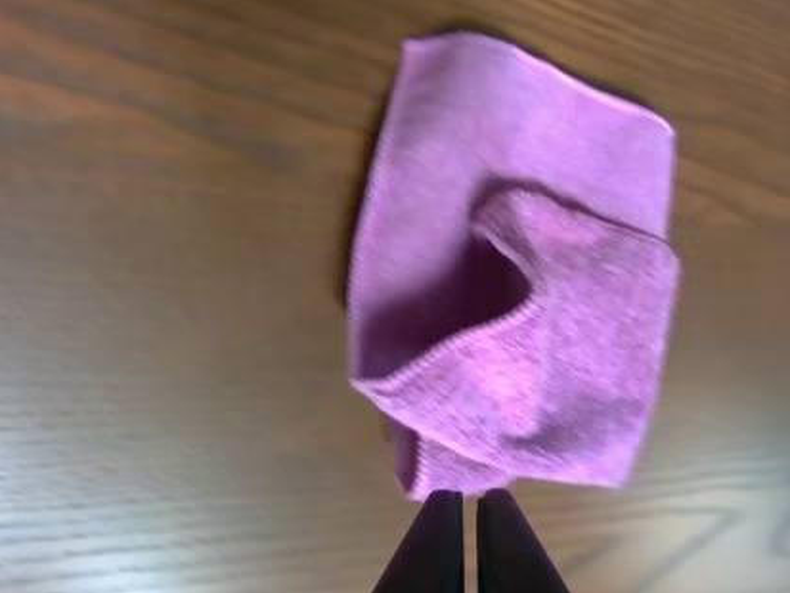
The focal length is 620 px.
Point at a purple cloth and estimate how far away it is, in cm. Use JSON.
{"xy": [513, 270], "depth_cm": 22.9}
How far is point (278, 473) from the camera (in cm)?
24.2
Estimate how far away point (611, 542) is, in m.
0.34
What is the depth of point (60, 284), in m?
0.20
